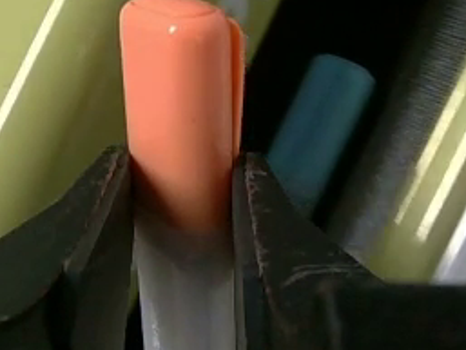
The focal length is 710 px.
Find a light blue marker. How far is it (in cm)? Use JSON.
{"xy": [314, 126], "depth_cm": 23.1}
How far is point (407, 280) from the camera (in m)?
0.081
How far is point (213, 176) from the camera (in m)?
0.131
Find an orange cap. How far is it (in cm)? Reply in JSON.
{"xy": [184, 102], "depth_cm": 12.3}
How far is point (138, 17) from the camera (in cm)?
12.2
